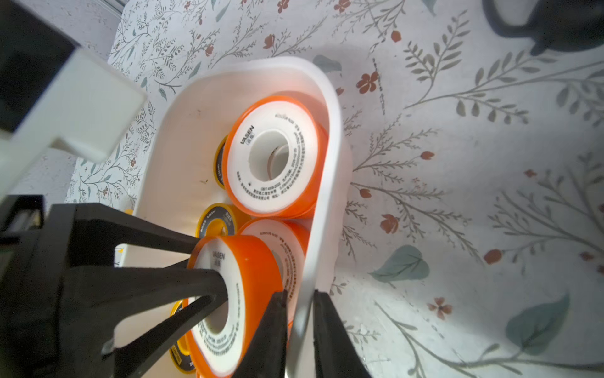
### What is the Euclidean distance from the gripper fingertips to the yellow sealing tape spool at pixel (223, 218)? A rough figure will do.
The straight-line distance between the gripper tips and the yellow sealing tape spool at pixel (223, 218) is 4 inches.

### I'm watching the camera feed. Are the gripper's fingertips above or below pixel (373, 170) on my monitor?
The gripper's fingertips appear below pixel (373, 170) in the image.

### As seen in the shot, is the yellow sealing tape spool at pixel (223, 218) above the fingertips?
Yes.

